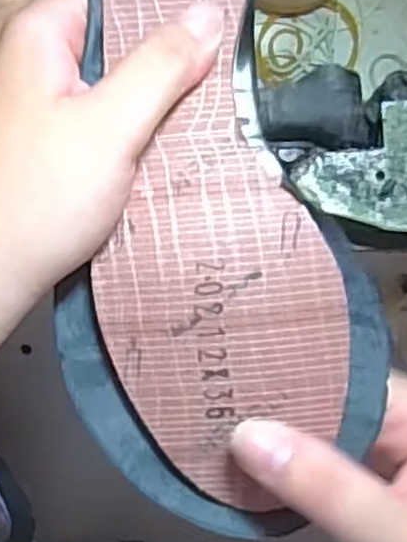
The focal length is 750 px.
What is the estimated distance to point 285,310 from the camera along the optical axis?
240 millimetres

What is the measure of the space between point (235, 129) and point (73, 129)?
0.06m

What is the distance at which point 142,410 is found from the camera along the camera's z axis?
248 millimetres

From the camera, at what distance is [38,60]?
21.5 centimetres

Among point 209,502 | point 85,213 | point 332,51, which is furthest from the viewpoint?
point 332,51

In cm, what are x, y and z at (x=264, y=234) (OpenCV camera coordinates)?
(1.8, -1.2, 23.5)

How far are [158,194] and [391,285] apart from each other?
21.3cm

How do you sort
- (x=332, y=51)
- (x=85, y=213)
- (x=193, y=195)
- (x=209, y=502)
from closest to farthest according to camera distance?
(x=85, y=213) < (x=193, y=195) < (x=209, y=502) < (x=332, y=51)

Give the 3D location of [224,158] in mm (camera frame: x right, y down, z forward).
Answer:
(6, -36, 239)

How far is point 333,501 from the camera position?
23.3 cm

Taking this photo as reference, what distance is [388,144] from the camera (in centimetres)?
25.0

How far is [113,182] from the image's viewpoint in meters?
0.22

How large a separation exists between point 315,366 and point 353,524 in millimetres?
47

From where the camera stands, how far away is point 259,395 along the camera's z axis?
9.77 inches

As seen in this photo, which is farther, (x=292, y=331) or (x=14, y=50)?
(x=292, y=331)

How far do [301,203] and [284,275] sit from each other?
2.3cm

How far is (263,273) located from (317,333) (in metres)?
0.03

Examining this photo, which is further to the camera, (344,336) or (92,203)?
(344,336)

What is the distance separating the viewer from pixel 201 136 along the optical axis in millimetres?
240

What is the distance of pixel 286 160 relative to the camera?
0.779ft

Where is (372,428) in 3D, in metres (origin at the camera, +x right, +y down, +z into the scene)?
(0.055, 0.051, 0.260)

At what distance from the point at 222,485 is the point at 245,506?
0.01 m

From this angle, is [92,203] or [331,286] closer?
[92,203]
